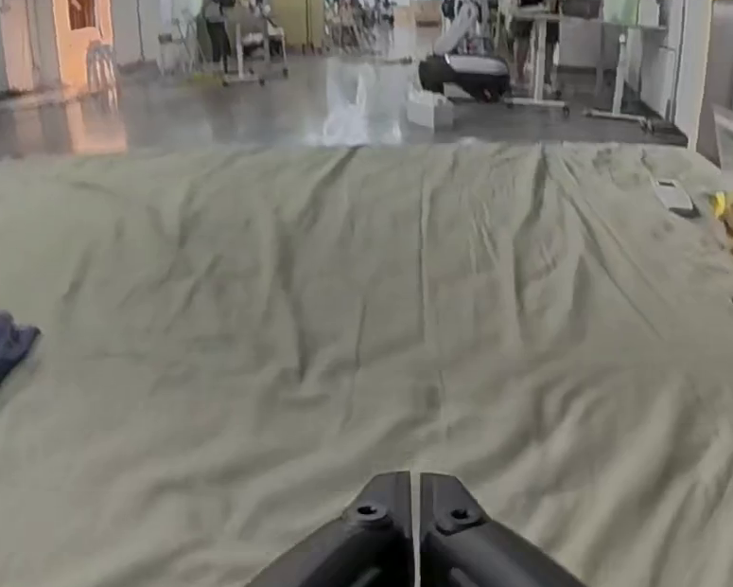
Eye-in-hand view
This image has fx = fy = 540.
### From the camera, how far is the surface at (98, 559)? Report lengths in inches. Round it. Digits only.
12

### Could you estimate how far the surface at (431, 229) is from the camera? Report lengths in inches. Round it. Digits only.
28

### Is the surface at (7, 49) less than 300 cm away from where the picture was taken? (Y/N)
N

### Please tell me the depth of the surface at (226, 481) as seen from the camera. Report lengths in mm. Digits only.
364

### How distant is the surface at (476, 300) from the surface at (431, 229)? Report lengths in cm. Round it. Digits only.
19

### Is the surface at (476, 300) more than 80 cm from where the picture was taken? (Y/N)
N

